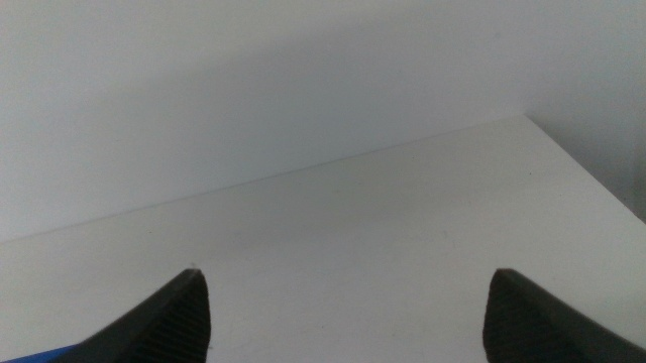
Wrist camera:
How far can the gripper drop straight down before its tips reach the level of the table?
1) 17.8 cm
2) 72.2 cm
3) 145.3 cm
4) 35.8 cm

1) 17.8 cm

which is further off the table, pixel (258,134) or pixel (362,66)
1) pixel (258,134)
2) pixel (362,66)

2) pixel (362,66)

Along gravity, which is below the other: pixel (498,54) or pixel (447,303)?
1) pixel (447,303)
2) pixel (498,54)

1) pixel (447,303)

